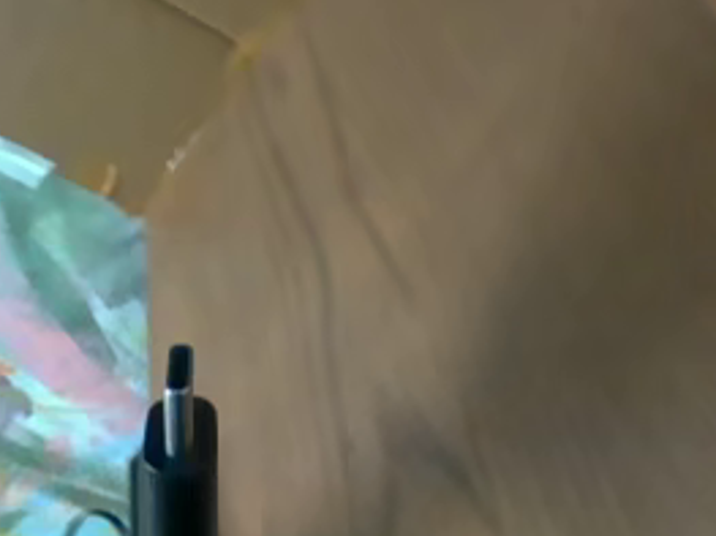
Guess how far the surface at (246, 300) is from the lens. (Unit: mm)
~631 millimetres
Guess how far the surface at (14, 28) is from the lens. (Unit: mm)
~788 millimetres
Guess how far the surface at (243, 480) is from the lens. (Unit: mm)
~534 millimetres
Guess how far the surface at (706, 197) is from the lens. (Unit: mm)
~367 millimetres
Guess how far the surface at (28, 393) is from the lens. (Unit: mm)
~1070 millimetres
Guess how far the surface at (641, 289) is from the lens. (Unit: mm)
~370 millimetres
